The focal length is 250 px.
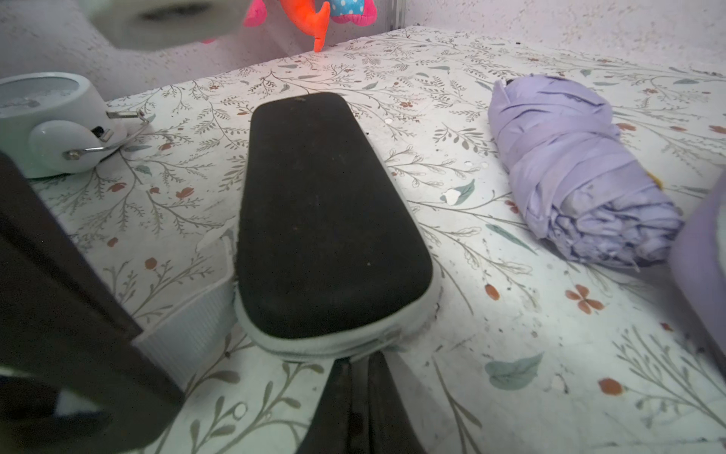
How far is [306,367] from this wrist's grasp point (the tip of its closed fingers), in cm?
2.5

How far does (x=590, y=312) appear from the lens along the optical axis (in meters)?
0.117

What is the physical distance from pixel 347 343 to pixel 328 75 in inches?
14.06

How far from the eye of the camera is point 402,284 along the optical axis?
0.312 ft

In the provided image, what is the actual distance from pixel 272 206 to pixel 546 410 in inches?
5.23

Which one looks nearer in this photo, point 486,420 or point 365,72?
point 486,420

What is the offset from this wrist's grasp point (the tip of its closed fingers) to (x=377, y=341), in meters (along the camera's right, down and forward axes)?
(0.006, -0.008, 0.003)

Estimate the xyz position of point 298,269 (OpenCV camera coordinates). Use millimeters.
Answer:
(-23, 17, 96)

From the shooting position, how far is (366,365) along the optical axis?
0.104 meters

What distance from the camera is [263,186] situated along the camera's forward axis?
129 mm

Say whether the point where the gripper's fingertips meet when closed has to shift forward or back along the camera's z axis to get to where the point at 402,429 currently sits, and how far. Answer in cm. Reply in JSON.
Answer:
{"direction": "back", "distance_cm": 3.4}

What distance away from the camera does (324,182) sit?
0.429 feet

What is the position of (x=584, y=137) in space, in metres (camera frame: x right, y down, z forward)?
(0.121, -0.042, 0.136)

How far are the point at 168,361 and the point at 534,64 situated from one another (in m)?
0.490

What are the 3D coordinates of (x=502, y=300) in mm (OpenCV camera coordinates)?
(69, 35, 122)

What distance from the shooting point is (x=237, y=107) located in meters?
0.290

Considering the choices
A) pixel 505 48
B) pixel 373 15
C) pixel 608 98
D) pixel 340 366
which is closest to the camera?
pixel 340 366

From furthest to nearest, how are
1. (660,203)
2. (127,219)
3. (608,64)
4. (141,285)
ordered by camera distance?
(608,64) → (127,219) → (141,285) → (660,203)

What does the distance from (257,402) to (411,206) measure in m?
0.127

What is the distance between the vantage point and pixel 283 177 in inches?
5.24

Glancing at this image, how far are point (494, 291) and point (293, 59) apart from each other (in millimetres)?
438

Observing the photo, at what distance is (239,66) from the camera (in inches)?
16.72

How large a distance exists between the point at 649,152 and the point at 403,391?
0.268 m

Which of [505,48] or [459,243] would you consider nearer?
[459,243]

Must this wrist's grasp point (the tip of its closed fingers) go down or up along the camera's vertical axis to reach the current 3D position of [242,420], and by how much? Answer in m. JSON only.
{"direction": "down", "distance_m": 0.018}

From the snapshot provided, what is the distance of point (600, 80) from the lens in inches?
12.34

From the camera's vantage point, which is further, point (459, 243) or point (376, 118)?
point (376, 118)
